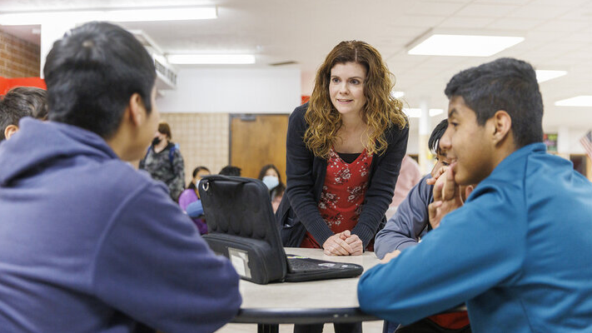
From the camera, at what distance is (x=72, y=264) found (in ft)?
2.52

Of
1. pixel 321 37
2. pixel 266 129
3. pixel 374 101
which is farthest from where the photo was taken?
pixel 266 129

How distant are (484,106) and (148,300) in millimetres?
714

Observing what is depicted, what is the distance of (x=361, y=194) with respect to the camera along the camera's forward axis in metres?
2.03

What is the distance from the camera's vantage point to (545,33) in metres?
6.68

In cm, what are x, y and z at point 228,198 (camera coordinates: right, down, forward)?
(-17, 8, 128)

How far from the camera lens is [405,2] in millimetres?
5642

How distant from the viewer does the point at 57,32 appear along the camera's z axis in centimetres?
639

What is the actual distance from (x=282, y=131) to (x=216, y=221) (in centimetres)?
794

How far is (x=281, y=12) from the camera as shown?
6.12m

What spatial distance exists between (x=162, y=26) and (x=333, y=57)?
531cm

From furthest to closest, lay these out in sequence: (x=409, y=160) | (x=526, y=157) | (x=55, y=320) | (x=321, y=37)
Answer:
(x=321, y=37) → (x=409, y=160) → (x=526, y=157) → (x=55, y=320)

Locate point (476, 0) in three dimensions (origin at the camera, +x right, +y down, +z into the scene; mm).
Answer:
(1981, -1822, 5464)

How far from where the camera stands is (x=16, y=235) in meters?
0.80

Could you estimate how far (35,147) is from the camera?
811mm

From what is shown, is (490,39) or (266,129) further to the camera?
(266,129)

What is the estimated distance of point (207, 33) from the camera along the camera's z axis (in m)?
7.15

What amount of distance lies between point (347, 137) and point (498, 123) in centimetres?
112

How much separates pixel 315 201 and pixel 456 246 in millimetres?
1155

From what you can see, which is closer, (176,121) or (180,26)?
(180,26)

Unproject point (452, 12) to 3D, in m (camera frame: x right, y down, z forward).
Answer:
(1.84, -1.82, 5.87)

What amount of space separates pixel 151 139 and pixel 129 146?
6 centimetres

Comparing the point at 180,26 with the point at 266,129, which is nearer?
the point at 180,26
